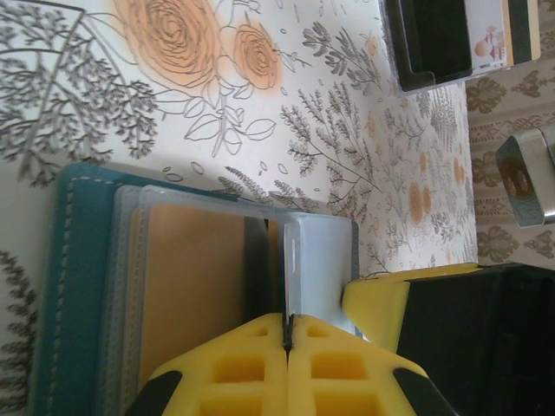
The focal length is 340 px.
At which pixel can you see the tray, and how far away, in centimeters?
[434, 44], 26.6 centimeters

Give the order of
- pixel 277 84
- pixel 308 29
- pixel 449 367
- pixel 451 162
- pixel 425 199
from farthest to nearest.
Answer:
pixel 451 162
pixel 425 199
pixel 308 29
pixel 277 84
pixel 449 367

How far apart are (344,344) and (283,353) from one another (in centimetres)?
1.4

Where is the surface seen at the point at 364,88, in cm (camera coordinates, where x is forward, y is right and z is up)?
(23.3, 5.8, 8.3)

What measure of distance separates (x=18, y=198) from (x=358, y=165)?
0.595ft

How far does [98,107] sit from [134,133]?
1.1 cm

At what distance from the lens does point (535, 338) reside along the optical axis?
0.411ft

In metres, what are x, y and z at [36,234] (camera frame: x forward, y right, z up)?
(0.077, -0.056, -0.006)

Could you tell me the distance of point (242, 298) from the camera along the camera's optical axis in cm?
11.7

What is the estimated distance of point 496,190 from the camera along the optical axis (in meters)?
0.617

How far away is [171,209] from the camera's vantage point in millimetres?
99

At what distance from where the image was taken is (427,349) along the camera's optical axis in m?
0.136

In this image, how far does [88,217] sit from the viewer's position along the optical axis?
0.083 metres

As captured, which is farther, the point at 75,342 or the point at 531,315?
the point at 531,315

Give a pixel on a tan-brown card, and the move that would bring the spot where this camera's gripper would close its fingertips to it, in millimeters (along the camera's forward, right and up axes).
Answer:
(195,295), offset (8, -28, 8)

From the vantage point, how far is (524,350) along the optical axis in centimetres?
12.6

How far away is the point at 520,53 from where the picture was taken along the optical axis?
0.918 ft

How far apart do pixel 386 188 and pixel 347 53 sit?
10.0 centimetres

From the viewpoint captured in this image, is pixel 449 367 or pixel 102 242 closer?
pixel 102 242
